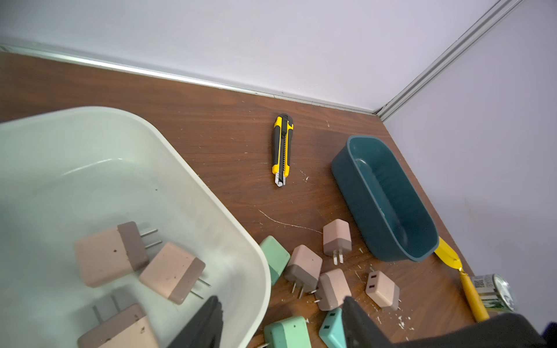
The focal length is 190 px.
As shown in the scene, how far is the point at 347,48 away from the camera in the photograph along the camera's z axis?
0.441 metres

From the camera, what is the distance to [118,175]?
0.747ft

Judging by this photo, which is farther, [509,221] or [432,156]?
[432,156]

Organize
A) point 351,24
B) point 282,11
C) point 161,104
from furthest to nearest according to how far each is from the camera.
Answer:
point 351,24 > point 282,11 > point 161,104

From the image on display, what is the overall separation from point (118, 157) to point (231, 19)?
26.2cm

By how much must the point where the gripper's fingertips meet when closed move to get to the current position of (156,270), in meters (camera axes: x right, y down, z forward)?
(-0.117, 0.022, 0.091)

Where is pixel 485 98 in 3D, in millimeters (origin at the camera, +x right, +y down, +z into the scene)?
(543, -226, 512)

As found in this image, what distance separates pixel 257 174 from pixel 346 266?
20.7 centimetres

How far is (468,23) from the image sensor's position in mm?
501

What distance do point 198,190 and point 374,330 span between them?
0.186 m

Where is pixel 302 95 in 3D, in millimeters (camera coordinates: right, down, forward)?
(62, -231, 515)

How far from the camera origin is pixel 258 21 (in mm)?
329

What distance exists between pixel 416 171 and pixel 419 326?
461 millimetres

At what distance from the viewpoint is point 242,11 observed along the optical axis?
309 millimetres

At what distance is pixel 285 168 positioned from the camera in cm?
34.3

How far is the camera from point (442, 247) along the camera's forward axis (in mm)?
465

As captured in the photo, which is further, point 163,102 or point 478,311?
point 478,311

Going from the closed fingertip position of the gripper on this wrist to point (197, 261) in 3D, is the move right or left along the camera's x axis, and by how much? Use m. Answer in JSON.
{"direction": "left", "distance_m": 0.086}

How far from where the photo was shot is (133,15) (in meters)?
0.268

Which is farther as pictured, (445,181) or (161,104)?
(445,181)

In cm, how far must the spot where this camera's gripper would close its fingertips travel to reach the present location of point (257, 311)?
10.2

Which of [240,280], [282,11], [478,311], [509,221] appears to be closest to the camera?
[240,280]

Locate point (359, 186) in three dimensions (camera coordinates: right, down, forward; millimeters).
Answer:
(148, -4, 357)

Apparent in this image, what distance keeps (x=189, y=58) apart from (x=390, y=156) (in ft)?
1.485

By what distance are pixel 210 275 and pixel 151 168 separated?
5.49 inches

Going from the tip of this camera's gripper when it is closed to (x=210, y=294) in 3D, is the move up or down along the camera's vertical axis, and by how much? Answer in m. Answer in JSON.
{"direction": "down", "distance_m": 0.060}

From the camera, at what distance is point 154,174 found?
0.782ft
